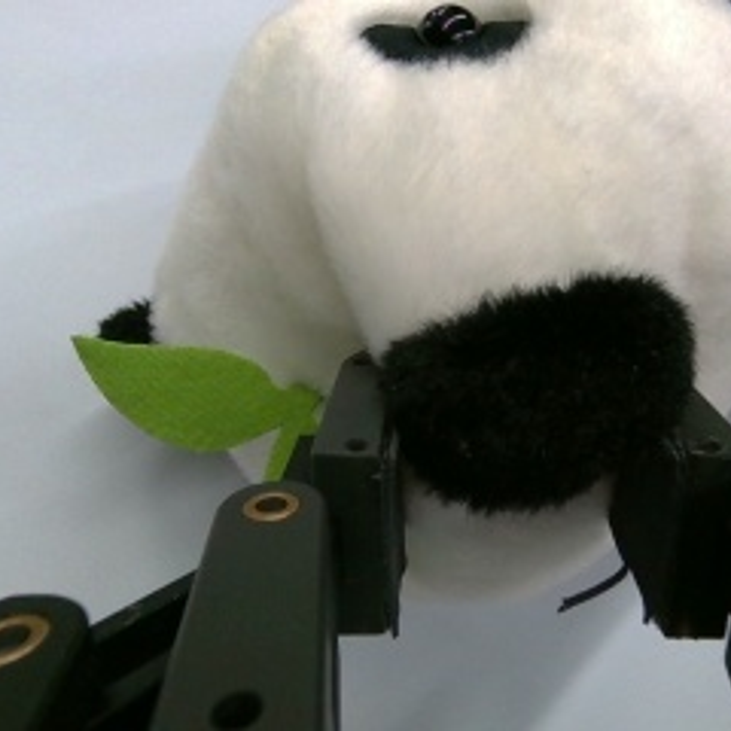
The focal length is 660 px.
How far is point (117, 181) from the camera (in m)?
0.217
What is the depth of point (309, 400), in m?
0.124
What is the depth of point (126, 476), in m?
0.160
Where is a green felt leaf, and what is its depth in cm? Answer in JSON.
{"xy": [196, 394], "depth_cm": 12.3}
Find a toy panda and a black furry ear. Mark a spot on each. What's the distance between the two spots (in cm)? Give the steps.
Toy panda: pixel (531, 193), depth ≈ 9.4 cm
Black furry ear: pixel (537, 388), depth ≈ 8.3 cm
Difference across the image ≈ 2.7 cm
Depth difference = 9.4 - 8.3 = 1.1 cm
Straight-line distance = √(difference across the image² + depth difference²) = √(2.7² + 1.1²) = 2.9 cm
